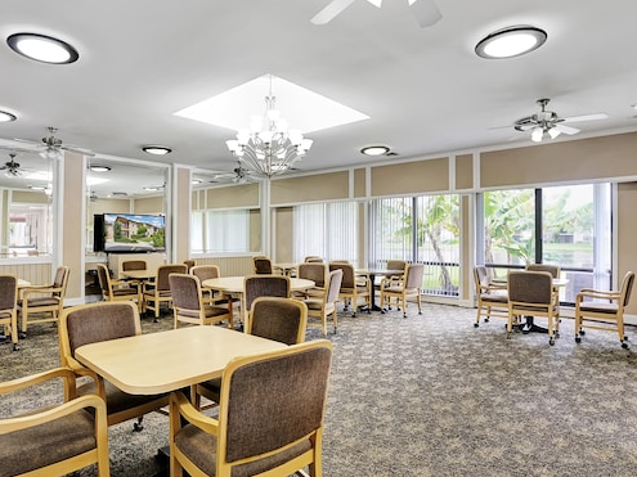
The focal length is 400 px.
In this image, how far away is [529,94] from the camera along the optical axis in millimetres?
4428

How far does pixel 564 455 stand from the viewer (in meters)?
2.39

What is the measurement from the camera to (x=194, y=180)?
10030mm

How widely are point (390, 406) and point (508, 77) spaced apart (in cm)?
330

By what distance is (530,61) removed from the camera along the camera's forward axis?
11.7ft

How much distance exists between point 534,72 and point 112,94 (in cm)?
436

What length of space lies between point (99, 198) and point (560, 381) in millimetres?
14950

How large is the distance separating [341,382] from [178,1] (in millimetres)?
3188

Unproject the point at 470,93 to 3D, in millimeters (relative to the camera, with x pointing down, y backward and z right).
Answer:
(-1600, -4372, 1666)

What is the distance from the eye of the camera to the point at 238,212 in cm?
1048

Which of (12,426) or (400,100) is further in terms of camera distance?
(400,100)

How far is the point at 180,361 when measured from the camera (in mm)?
1798

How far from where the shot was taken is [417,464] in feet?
7.44

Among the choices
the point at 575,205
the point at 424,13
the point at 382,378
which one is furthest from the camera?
the point at 575,205

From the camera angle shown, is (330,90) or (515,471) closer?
(515,471)

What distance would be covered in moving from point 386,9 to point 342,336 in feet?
12.2

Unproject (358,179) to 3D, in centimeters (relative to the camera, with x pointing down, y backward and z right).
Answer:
(-128, -854, 85)

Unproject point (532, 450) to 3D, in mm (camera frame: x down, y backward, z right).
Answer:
(1280, -2444, 1287)

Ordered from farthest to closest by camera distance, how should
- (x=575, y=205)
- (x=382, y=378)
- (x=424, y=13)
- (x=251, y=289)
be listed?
(x=575, y=205) > (x=251, y=289) > (x=382, y=378) > (x=424, y=13)

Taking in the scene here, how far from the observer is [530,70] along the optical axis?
3.77 metres

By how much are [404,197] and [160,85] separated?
5.19m

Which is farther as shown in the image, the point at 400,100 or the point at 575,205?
the point at 575,205

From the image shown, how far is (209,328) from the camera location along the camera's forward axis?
2.52 meters
